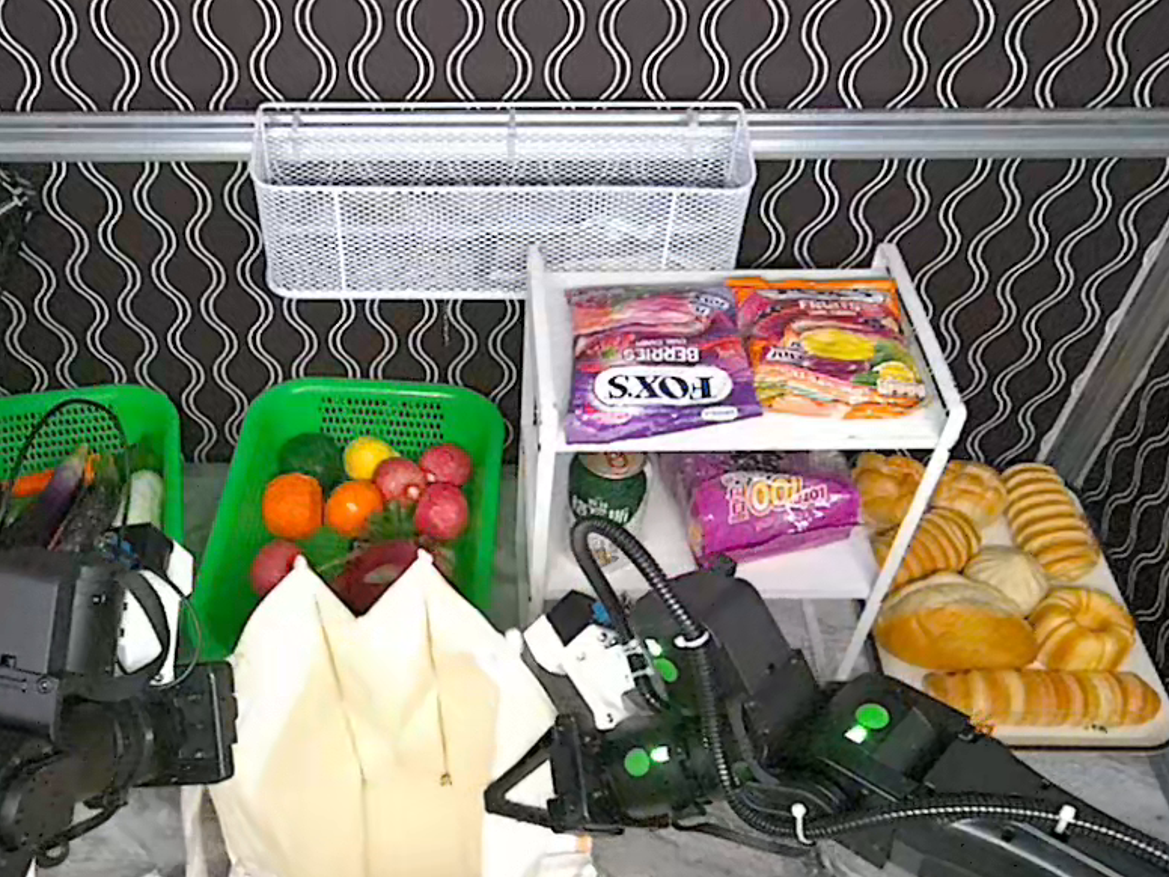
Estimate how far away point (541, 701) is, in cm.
71.1
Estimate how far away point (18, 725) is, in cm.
50.6
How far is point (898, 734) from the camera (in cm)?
53.7
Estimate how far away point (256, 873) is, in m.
0.627
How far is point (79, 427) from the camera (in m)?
1.188
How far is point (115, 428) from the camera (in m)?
1.187
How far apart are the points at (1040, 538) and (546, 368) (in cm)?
62.2
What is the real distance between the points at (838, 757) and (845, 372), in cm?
35.9
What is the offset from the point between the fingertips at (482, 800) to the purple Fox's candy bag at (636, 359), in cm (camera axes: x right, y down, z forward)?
11.0, -29.8, 7.5
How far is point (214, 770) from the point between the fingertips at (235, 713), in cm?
11.0
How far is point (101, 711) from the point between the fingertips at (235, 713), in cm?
15.9
